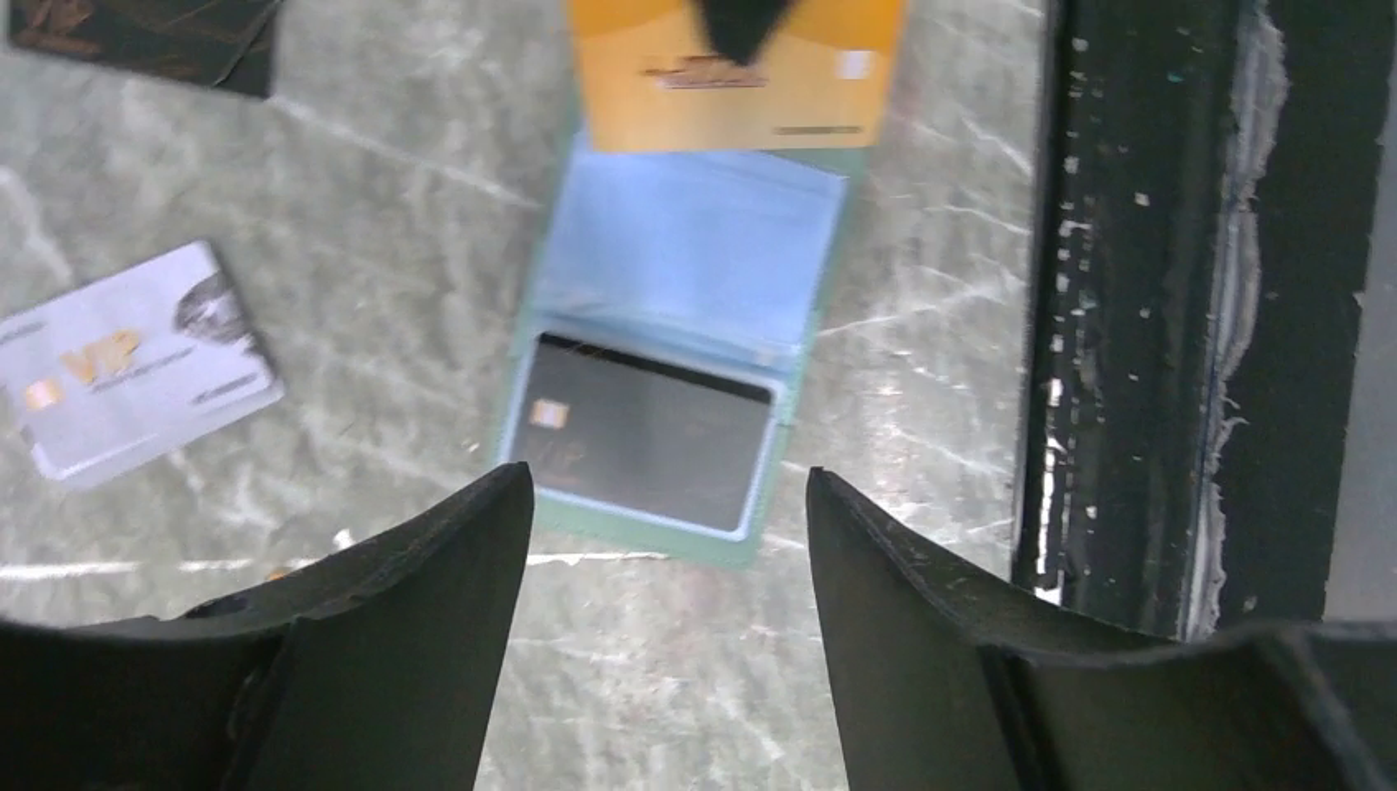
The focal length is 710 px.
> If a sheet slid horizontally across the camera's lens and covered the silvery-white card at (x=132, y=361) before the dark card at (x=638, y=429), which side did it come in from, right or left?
left
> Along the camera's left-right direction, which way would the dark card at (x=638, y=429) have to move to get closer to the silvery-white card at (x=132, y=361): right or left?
left
